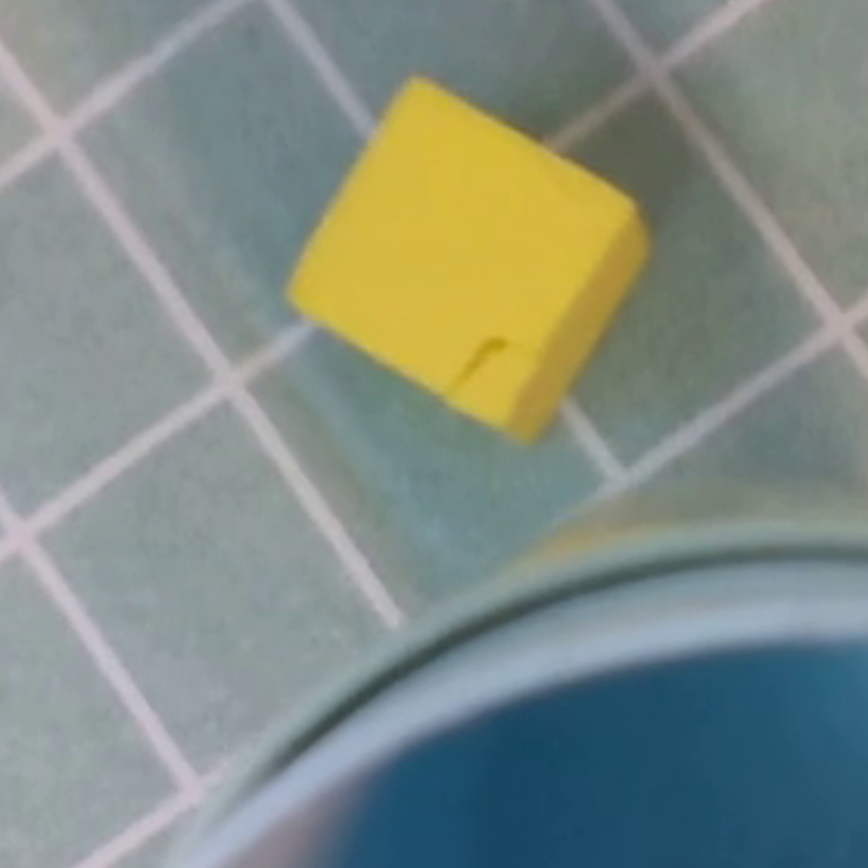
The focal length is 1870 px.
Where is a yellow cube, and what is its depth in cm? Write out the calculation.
Position in the image: (468, 259)
Edge pixels: (346, 186), (597, 335)
Size in pixels = sqrt((597 - 346)**2 + (335 - 186)**2) = 292 px
Real size ~ 4.1 cm
Distance = focal length * real size / size in pixels = 1870 * 4.1 / 292 = 26.3 cm
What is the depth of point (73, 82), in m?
0.29
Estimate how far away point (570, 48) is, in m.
0.28
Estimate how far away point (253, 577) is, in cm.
28.2
